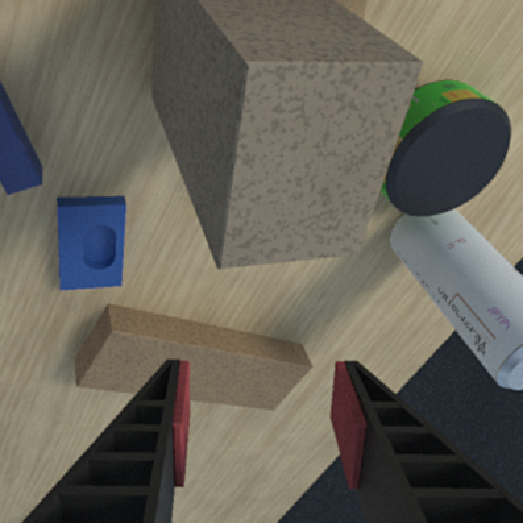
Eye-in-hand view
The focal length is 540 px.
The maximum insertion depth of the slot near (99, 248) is 8 millimeters.
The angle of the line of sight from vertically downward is 47 degrees.
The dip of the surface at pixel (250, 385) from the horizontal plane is 0 degrees.
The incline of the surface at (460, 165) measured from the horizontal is 0 degrees.
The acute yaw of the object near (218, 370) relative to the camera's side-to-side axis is 34 degrees.
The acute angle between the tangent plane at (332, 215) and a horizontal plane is 0 degrees.
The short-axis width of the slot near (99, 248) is 20 millimeters.
